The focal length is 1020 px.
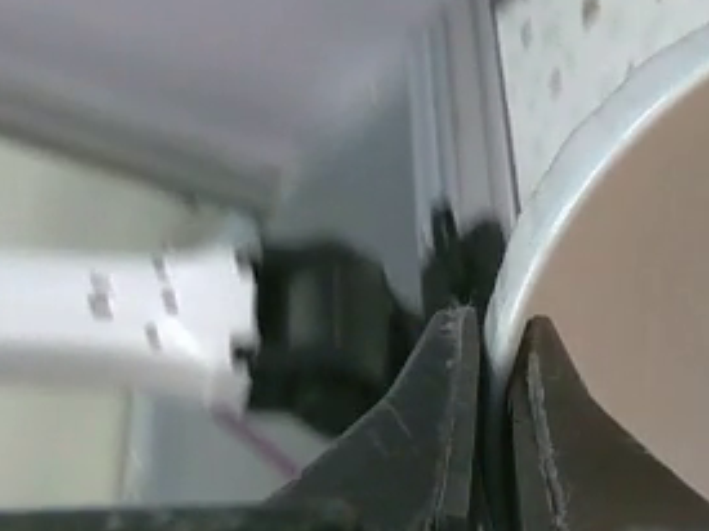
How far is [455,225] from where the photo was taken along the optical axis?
2.051ft

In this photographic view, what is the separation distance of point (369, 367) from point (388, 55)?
34.8 cm

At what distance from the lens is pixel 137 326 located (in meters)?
0.462

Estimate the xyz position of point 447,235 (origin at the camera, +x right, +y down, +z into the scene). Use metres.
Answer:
(0.058, -0.018, 0.622)

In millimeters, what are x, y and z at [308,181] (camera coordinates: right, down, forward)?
(-36, -69, 841)

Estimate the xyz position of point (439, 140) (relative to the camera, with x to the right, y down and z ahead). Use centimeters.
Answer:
(5.8, -8.4, 67.6)

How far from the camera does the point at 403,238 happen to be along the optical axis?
0.688 metres

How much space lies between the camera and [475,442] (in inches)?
3.69

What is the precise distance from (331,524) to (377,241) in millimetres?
680

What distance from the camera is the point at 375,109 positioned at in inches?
30.36

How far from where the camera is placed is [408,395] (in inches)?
4.22

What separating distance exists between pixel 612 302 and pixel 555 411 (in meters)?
0.051

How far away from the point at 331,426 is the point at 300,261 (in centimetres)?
8.1

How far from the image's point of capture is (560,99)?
58.3 cm

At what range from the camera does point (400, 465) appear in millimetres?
88

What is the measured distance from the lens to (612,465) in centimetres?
8.6
